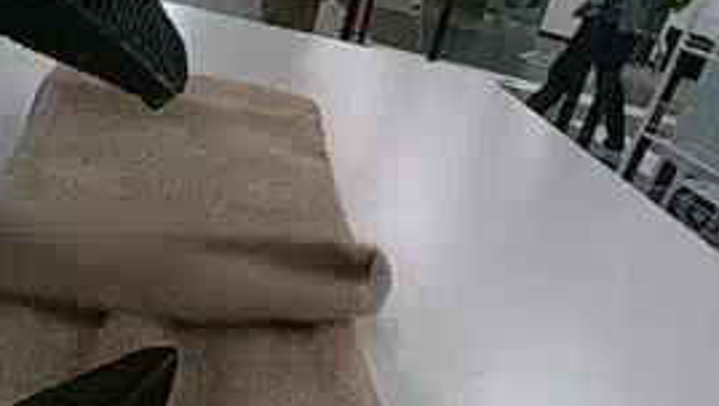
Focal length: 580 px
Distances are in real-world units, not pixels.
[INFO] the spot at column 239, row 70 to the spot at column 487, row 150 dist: 25.8 centimeters
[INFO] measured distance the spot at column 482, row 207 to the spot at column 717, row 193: 193.2 centimeters
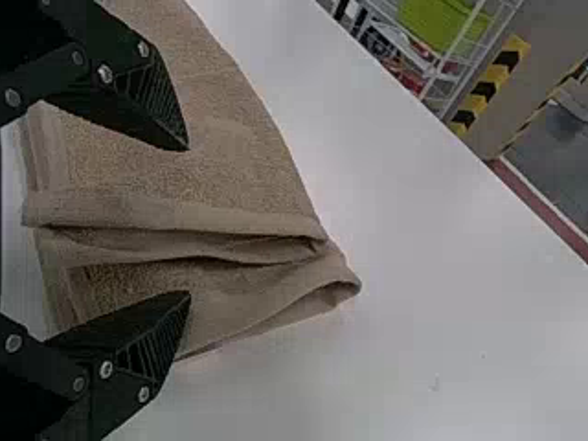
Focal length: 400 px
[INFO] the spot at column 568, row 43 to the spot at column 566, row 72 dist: 27.7 centimeters
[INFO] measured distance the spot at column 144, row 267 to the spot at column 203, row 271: 3.0 centimeters
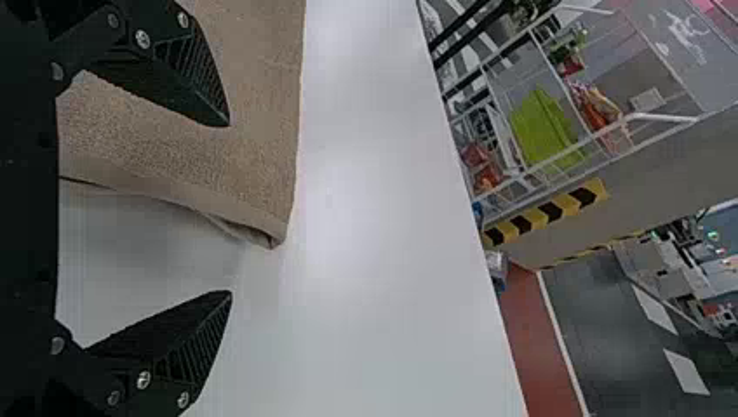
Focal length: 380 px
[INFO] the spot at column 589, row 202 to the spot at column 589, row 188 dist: 8.7 centimeters
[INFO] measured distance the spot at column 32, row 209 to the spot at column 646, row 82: 261.4 centimeters
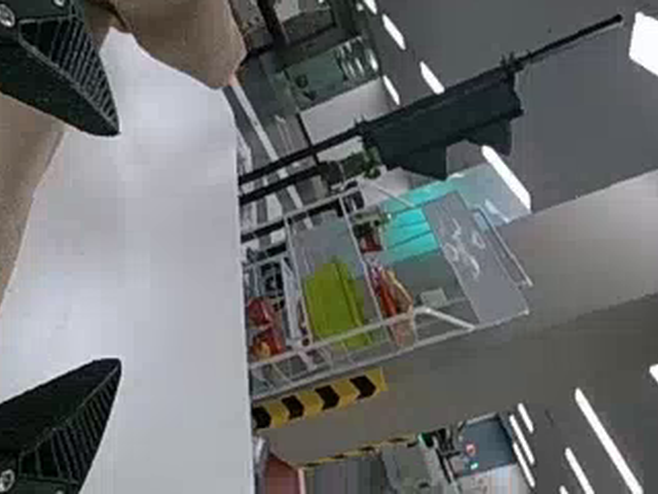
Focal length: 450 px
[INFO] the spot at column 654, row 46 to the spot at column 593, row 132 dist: 131.0 centimeters
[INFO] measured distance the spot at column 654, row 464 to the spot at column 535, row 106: 358.4 centimeters
